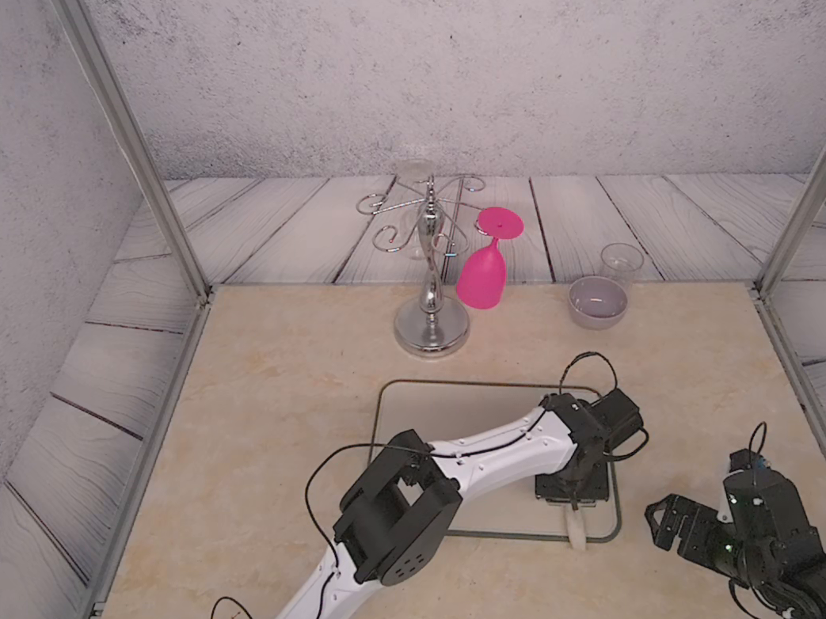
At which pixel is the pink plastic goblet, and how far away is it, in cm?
(481, 283), 103.5 cm
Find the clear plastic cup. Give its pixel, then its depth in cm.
(623, 260), 121.7 cm
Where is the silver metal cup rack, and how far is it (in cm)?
(434, 324), 115.2 cm
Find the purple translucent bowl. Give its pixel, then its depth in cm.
(596, 301), 116.7 cm
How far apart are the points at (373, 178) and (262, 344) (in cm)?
37.8
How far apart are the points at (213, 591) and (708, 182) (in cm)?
105.8
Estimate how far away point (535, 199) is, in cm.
111.6
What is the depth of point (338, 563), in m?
0.59
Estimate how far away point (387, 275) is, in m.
1.25
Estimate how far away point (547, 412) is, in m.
0.68
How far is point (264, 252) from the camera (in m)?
1.21
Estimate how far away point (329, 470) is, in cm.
57.7
